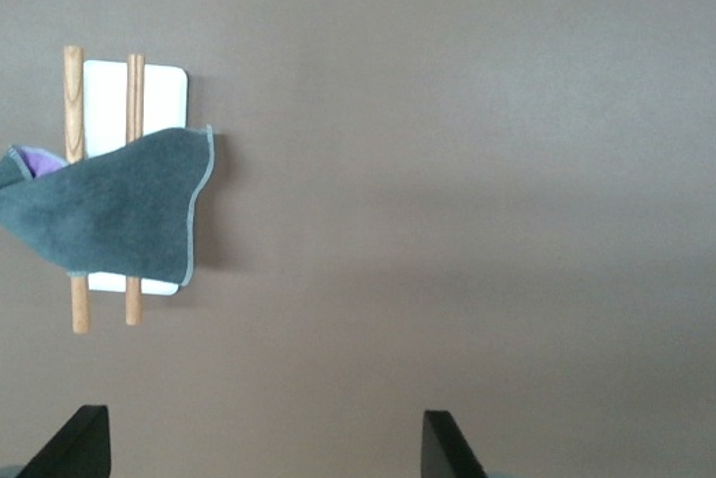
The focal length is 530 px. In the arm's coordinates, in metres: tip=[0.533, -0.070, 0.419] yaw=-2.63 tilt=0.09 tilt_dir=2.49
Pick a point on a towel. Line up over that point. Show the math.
Towel: pixel (112, 207)
Where the gripper would land: (277, 228)
Error right in the picture: about -0.135 m
Error up in the picture: about 0.041 m
Picture right, in the arm's axes = (cos(yaw), sin(yaw)) = (cos(-2.63), sin(-2.63)) = (-0.872, -0.490)
Picture up, in the arm's axes = (-sin(yaw), cos(yaw)) = (0.490, -0.872)
Move = error right * picture right + error up * picture up = -0.135 * (-0.872, -0.490) + 0.041 * (0.490, -0.872) = (0.138, 0.030) m
Target = tip + move = (0.533, -0.070) + (0.138, 0.030) = (0.671, -0.040) m
Length of the move = sqrt(0.138^2 + 0.030^2) = 0.141 m
Already lined up (within 0.02 m)? 0.141 >= 0.02, so no
